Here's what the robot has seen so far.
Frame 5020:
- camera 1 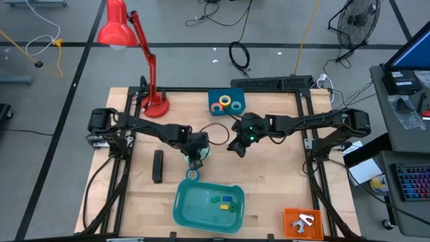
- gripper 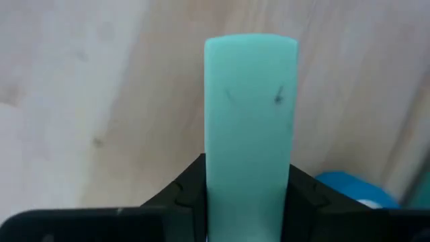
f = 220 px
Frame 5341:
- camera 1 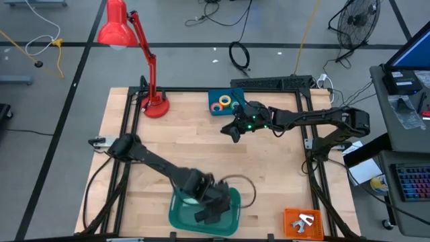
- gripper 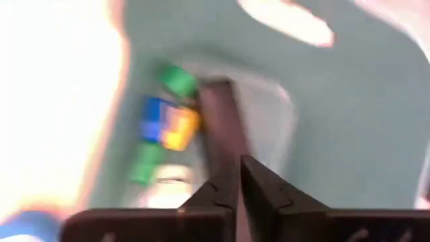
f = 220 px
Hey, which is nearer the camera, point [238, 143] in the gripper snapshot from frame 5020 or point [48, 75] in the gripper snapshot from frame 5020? Point [238, 143] in the gripper snapshot from frame 5020.
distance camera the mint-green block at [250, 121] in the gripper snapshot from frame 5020 Approx. 67 millimeters.
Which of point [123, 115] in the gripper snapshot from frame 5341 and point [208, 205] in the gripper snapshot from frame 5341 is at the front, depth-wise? Point [208, 205] in the gripper snapshot from frame 5341.
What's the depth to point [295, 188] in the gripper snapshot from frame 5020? Approx. 71 millimeters.
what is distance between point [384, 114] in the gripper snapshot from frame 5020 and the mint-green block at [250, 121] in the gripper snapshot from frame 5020 Approx. 131 millimeters.
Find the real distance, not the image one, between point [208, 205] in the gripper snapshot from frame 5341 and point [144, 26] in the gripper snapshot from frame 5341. Approx. 186 millimeters.
